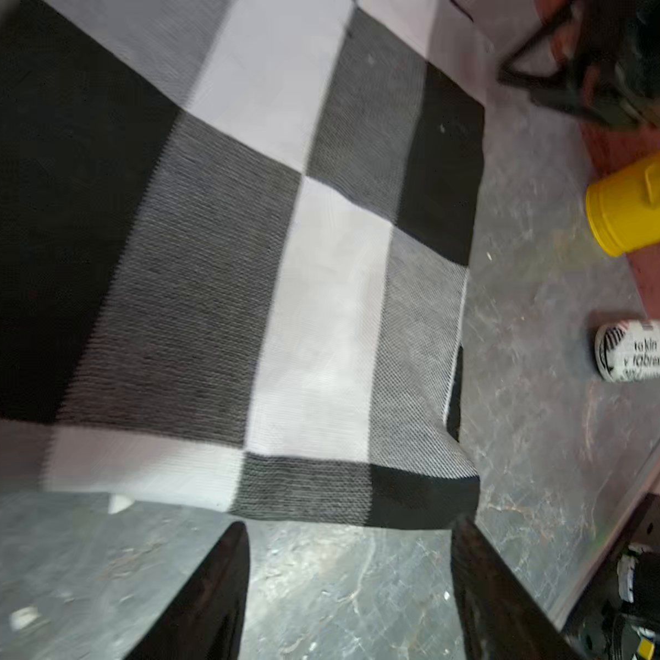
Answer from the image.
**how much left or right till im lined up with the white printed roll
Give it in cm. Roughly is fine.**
Right 30 centimeters.

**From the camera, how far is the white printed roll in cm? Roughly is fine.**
39 centimeters.

